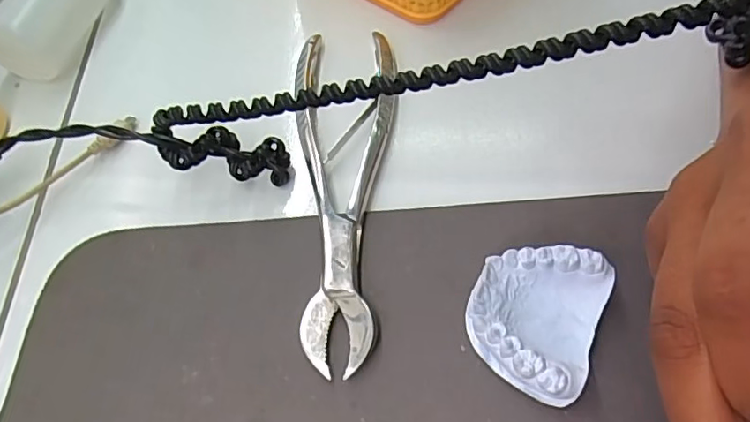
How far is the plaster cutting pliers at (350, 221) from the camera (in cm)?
27.7
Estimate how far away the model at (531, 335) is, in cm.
23.1
